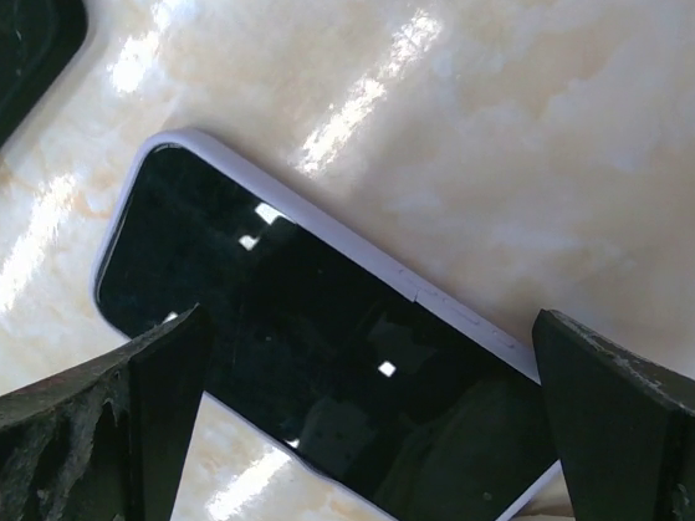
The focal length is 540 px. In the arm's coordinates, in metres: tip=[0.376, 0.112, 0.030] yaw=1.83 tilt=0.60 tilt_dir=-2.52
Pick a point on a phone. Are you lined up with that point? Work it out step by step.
Phone: pixel (384, 383)
Where the gripper would land if it went straight down: (378, 313)
Error right in the image ≈ 0.002 m
Error up in the image ≈ -0.023 m
Image right, in the arm's axes = (cos(yaw), sin(yaw)) = (cos(1.83), sin(1.83)) = (-0.256, 0.967)
Image up, in the arm's axes = (-sin(yaw), cos(yaw)) = (-0.967, -0.256)
Move = error right * image right + error up * image up = 0.002 * (-0.256, 0.967) + (-0.023) * (-0.967, -0.256) = (0.022, 0.008) m
New position = tip + move = (0.376, 0.112) + (0.022, 0.008) = (0.398, 0.120) m
Length of the move = sqrt(0.022^2 + 0.008^2) = 0.023 m
Lined up (within 0.02 m)? 0.023 >= 0.02, so no
